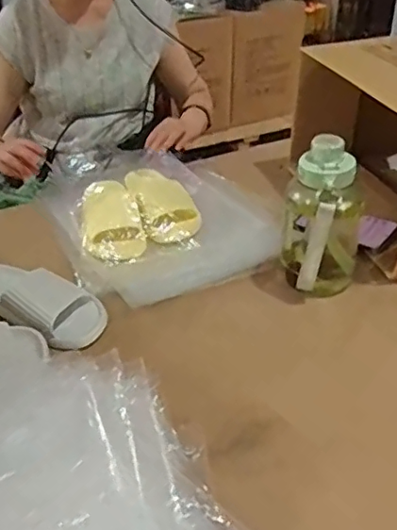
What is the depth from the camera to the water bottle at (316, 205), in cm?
79.9
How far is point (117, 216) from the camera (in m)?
0.969
